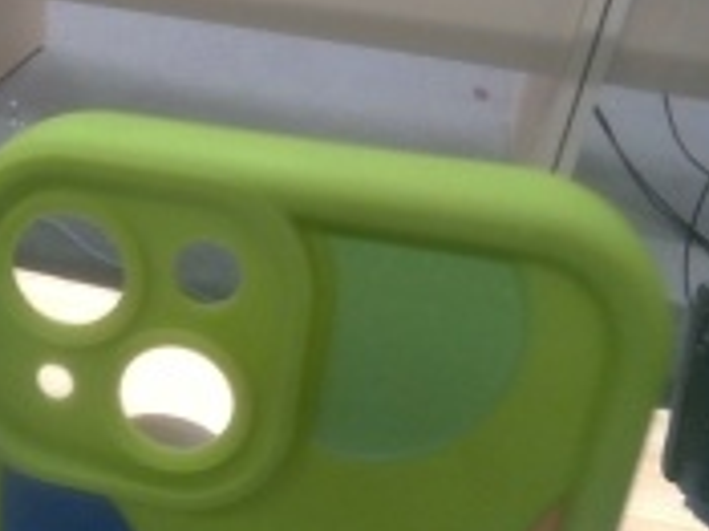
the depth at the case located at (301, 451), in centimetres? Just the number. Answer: 9.9
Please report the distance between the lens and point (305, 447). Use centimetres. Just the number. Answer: 9.9
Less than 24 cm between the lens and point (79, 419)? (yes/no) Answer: Yes
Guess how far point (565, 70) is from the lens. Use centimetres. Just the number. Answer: 145.0
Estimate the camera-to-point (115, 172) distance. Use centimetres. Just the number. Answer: 8.8
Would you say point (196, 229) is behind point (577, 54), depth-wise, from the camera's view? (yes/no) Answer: No
